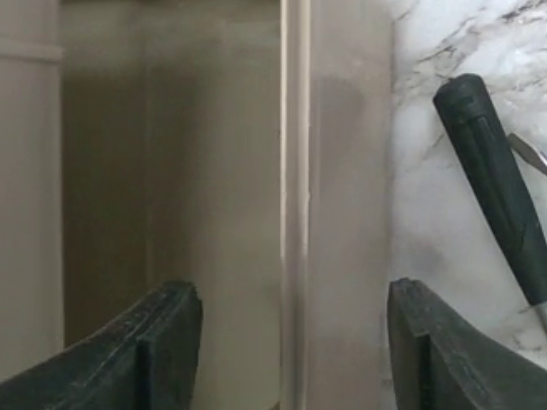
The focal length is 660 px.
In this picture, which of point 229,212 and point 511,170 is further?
point 229,212

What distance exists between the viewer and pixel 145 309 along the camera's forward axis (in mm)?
124

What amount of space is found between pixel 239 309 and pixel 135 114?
94mm

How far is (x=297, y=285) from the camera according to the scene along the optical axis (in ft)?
0.465

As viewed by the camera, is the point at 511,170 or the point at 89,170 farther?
the point at 89,170

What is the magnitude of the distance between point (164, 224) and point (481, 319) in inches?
5.39

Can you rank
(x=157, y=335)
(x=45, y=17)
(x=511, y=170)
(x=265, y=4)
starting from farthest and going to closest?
1. (x=265, y=4)
2. (x=511, y=170)
3. (x=45, y=17)
4. (x=157, y=335)

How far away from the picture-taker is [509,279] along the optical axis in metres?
0.228

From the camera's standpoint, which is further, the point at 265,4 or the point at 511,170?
the point at 265,4

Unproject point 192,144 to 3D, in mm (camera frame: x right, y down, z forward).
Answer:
(-33, -25, 275)

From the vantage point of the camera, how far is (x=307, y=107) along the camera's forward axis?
5.30 inches

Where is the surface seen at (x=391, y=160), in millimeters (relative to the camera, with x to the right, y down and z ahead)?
(44, -16, 242)

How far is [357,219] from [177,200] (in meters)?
0.115

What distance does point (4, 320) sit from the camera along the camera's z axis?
16.4 cm

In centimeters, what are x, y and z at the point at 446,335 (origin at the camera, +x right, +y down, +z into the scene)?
(2.8, 2.1, 10.3)

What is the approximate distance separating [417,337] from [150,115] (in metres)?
0.201

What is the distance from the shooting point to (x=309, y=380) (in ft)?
0.483

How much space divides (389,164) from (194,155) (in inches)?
3.29

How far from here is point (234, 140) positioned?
266 millimetres

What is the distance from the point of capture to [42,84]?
172 mm

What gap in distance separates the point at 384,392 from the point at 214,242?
0.302 ft

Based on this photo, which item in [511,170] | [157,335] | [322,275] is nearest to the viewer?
[157,335]

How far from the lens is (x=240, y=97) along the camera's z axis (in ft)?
0.859
